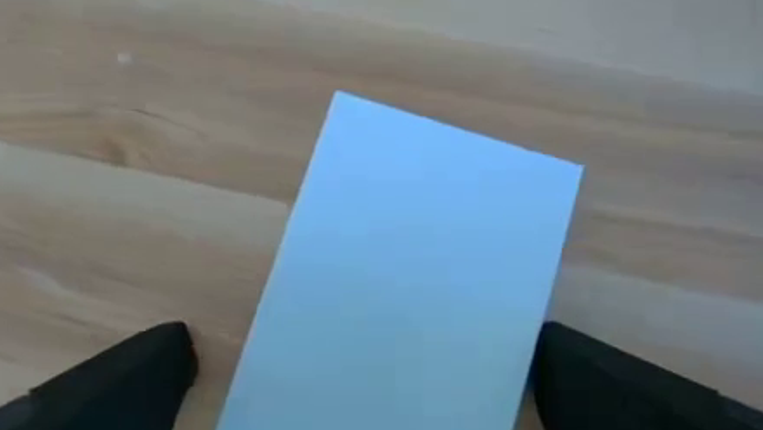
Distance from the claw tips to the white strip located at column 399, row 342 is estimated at 1.3 centimetres.
